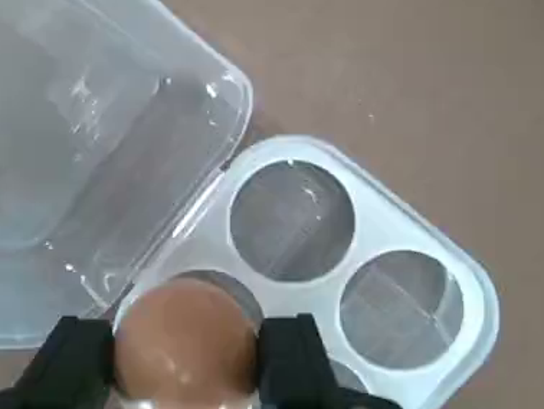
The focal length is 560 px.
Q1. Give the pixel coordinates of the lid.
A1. (5, 141)

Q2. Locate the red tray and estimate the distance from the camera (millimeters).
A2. can't see any red tray

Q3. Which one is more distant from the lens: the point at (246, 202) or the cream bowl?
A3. no cream bowl visible

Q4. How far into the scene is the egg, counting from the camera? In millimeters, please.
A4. approximately 127 mm

